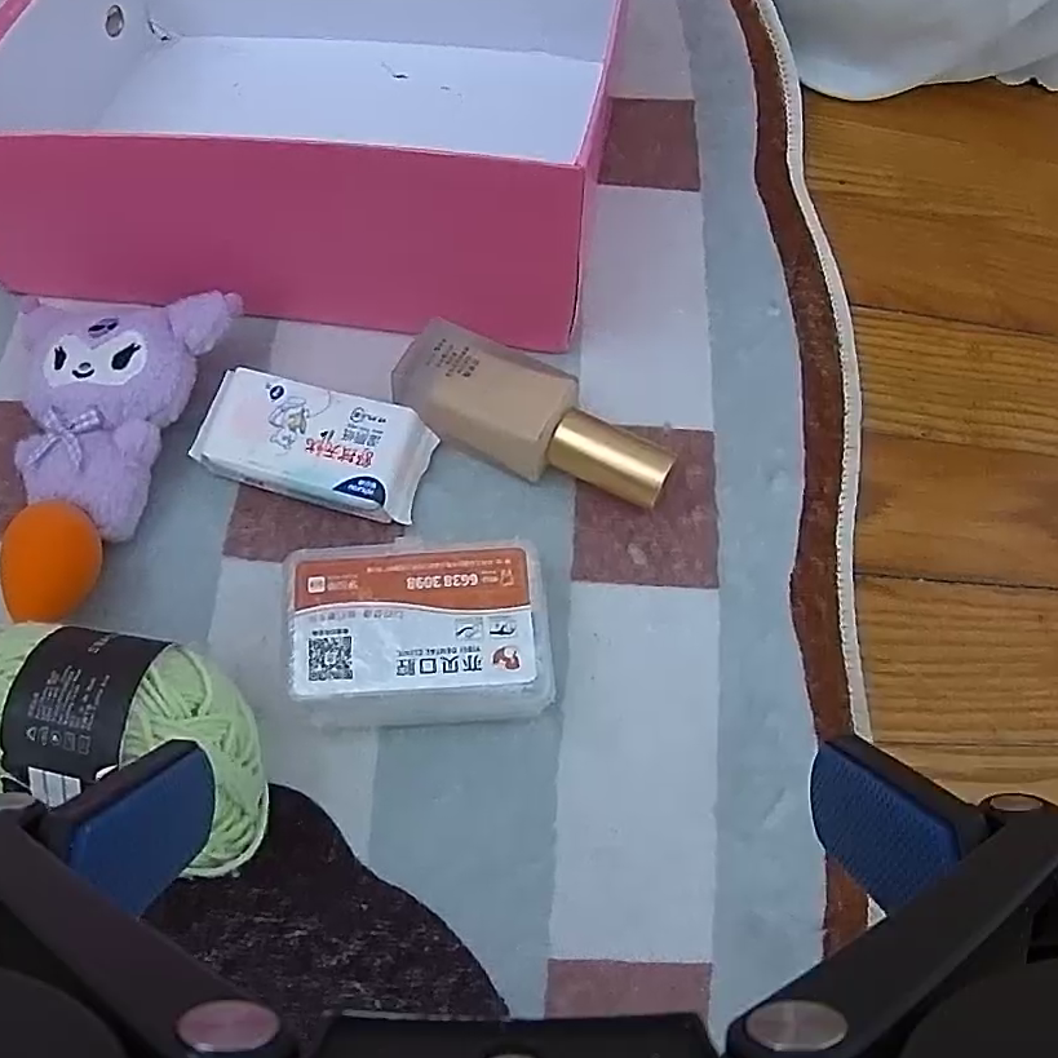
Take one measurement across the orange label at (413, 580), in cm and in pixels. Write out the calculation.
Physical size ≈ 7.9 cm
Endpoints: (294, 584), (528, 578)
Size in the image = √((528 - 294)² + (584 - 578)²) = 234 px
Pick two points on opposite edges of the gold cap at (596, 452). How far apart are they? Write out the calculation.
Physical size ≈ 4.4 cm
Endpoints: (553, 433), (663, 483)
Size in the image = √((663 - 553)² + (483 - 433)²) = 121 px
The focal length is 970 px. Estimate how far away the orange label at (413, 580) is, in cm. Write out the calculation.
Depth = focal length · physical size / size in the image = 970 · 7.9 / 234 = 32.7 cm
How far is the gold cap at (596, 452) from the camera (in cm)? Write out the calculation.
Depth = focal length · physical size / size in the image = 970 · 4.4 / 121 = 35.3 cm
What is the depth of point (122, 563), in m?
0.356
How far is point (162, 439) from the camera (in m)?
0.380
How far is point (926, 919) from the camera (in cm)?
6.9
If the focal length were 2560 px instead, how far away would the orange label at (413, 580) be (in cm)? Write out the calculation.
Depth = focal length · physical size / size in the image = 2560 · 7.9 / 234 = 86.4 cm
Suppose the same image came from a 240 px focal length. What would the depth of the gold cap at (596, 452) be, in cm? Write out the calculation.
Depth = focal length · physical size / size in the image = 240 · 4.4 / 121 = 8.7 cm
